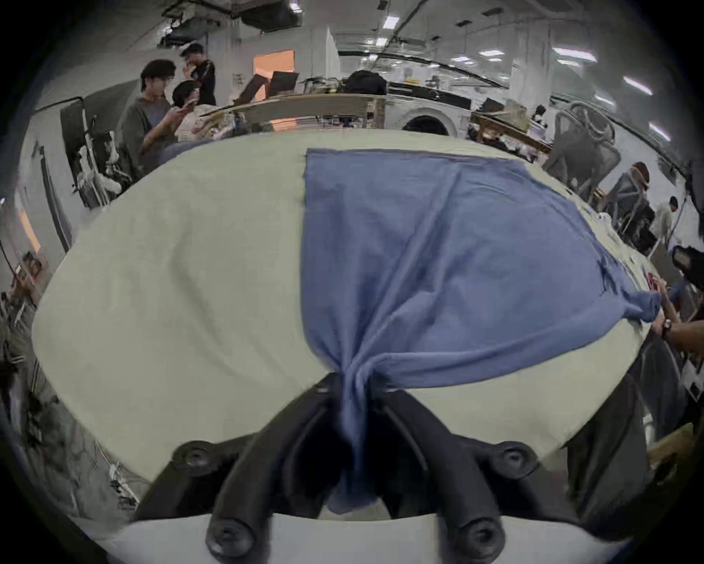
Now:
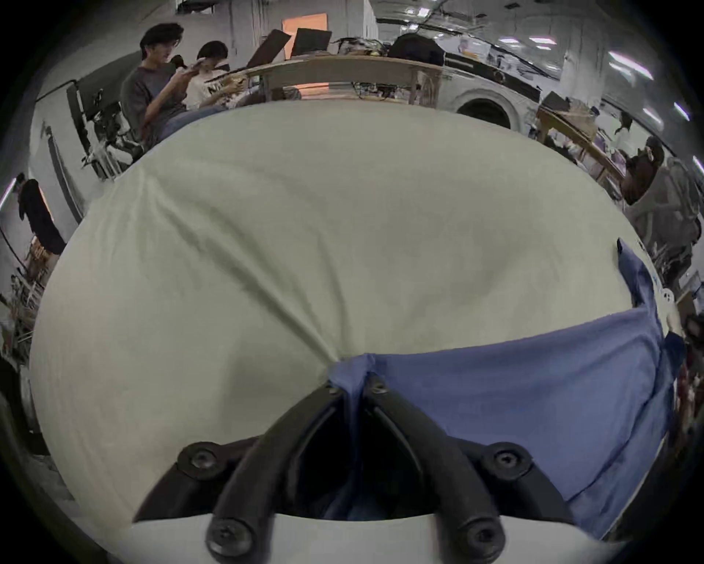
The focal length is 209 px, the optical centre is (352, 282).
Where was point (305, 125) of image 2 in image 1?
[287, 142]
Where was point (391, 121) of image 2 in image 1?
[341, 137]
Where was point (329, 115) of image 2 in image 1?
[302, 137]
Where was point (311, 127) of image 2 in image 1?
[291, 143]
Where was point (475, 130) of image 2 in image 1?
[403, 137]
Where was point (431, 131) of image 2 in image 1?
[367, 139]
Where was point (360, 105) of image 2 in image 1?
[322, 131]
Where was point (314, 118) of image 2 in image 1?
[292, 139]
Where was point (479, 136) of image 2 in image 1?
[404, 139]
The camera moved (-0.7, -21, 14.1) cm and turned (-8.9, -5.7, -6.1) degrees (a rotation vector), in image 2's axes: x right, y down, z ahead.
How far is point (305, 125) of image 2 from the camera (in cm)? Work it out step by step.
Match in image 1: (287, 142)
Lens distortion: too large to triangulate
Estimated depth ~ 30.5 cm
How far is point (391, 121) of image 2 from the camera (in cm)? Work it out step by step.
Match in image 1: (341, 137)
Lens distortion: too large to triangulate
Estimated depth ~ 32.8 cm
